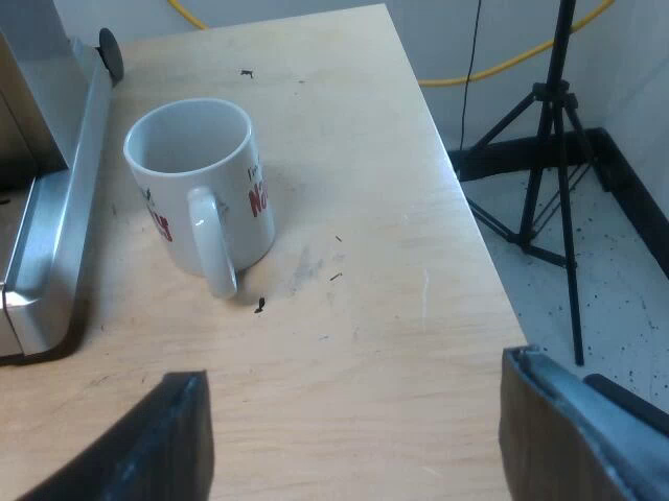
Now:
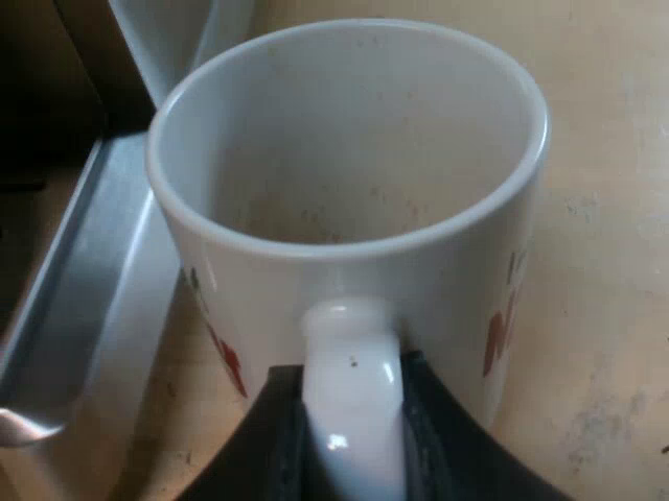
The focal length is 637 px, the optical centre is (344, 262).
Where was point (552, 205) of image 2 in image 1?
[284, 188]
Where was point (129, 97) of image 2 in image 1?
[49, 153]
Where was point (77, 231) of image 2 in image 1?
[33, 218]
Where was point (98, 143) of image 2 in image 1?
[34, 179]
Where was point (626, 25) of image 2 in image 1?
[324, 95]
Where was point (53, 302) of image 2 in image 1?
[29, 247]
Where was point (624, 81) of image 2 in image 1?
[321, 125]
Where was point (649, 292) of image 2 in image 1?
[328, 219]
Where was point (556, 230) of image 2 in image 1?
[286, 199]
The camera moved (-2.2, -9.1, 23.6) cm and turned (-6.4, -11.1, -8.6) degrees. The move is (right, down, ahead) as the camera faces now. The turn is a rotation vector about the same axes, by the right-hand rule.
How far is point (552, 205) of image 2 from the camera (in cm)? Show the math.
Same point in image 1: (284, 188)
Lens distortion: small
With the camera's turn undone = (284, 188) rotated by (6.4, 11.1, 8.6) degrees = (425, 115)
Disparity in x = 425 − 552 = -127 px
Pixels from centre = 425 − 344 = 81 px
Depth = (focal length × move right − pixels from centre × move ahead) / disparity = (637 × (-2.2) − 81 × 23.6) / (-127) = (-1401.4 − 1911.6) / (-127) = -3313 / (-127) = 26.1 cm
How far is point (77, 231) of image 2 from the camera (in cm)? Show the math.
Same point in image 1: (33, 218)
Lens distortion: small
With the camera's turn undone = (33, 218) rotated by (6.4, 11.1, 8.6) degrees = (184, 116)
Disparity in y = 116 − 231 = -115 px
Pixels from centre = 116 − 262 = -146 px
Depth = (focal length × move down − pixels from centre × move ahead) / disparity = (637 × (-9.1) − (-146) × 23.6) / (-115) = (-5796.7 − (-3445.6)) / (-115) = -2351.1 / (-115) = 20.4 cm
